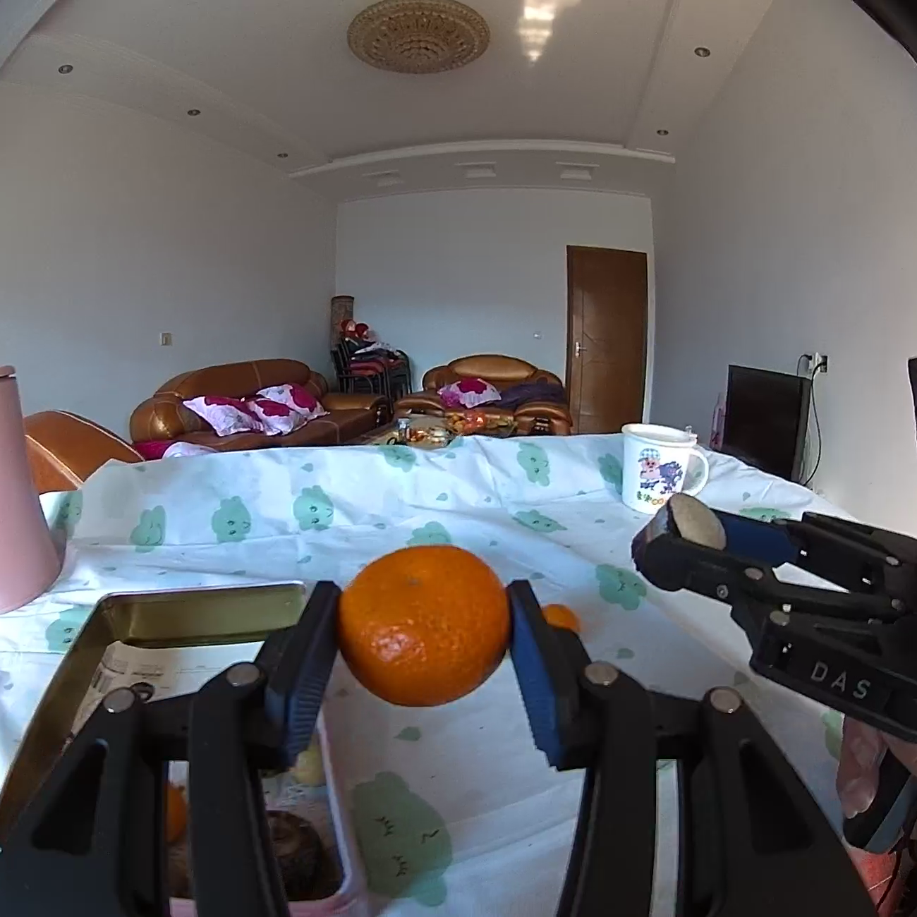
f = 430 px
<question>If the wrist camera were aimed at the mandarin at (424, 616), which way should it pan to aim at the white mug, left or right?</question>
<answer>right</answer>
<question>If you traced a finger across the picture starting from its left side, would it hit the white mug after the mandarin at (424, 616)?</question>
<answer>yes</answer>
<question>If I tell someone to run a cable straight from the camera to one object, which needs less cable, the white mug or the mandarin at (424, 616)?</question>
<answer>the mandarin</answer>
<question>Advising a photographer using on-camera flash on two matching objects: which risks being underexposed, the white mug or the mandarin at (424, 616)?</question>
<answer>the white mug</answer>
